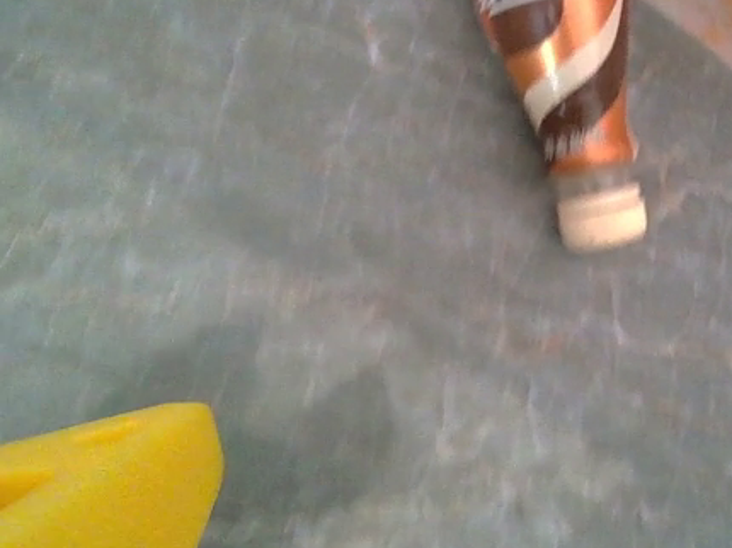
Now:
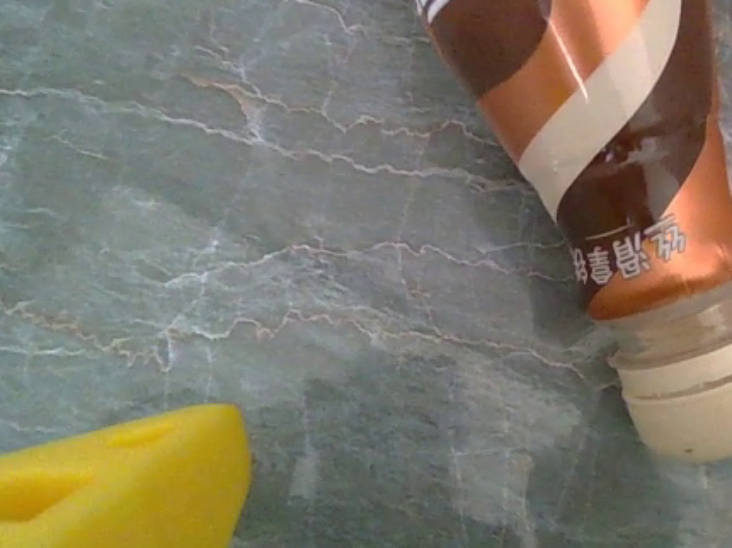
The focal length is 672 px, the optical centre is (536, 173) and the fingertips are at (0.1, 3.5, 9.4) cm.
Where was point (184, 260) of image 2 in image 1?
[335, 117]
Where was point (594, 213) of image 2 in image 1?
[560, 123]
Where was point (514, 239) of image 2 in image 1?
[508, 136]
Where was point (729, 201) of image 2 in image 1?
[623, 127]
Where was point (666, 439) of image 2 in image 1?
[576, 235]
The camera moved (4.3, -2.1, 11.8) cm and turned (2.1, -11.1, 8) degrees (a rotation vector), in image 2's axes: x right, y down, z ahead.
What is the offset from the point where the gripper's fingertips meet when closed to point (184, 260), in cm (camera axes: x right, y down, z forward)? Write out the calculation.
In image 1: (335, 117)
Lens distortion: small
Without the rotation = (335, 117) rotated by (-2.1, 11.1, -8) degrees = (467, 162)
Shift in x = 467 − 184 = 283 px
Pixels from centre = 467 − 536 = -69 px
Depth = (focal length × move right − pixels from centre × move ahead) / shift = (672 × 4.3 − (-69) × 11.8) / 283 = (2889.6 − (-814.2)) / 283 = 3703.8 / 283 = 13.1 cm
Right of the camera = (x − centre x) × depth / focal length = (184 − 536) × 13.1 / 672 = -6.9 cm
Down from the camera = (y − centre y) × depth / focal length = (260 − 173) × 13.1 / 672 = 1.7 cm
From the fingertips = (right, down, depth) − fingertips = (-6.9, 1.7, 13.1) − (0.1, 3.5, 9.4) = (-7.0, -1.8, 3.7) cm
Between the fingers? no
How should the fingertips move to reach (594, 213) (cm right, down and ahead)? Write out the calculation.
In image 1: (560, 123)
Lens distortion: small
Without the rotation = (560, 123) rotated by (-2.1, 11.1, -8) degrees = (687, 135)
Shift in x = 687 − 594 = 93 px
Pixels from centre = 687 − 536 = 151 px
Depth = (focal length × move right − pixels from centre × move ahead) / shift = (672 × 4.3 − 151 × 11.8) / 93 = (2889.6 − 1781.8) / 93 = 1107.8 / 93 = 11.9 cm
Right of the camera = (x − centre x) × depth / focal length = (594 − 536) × 11.9 / 672 = 1.0 cm
Down from the camera = (y − centre y) × depth / focal length = (213 − 173) × 11.9 / 672 = 0.7 cm
From the fingertips = (right, down, depth) − fingertips = (1.0, 0.7, 11.9) − (0.1, 3.5, 9.4) = (0.9, -2.8, 2.5) cm
Between the fingers? no
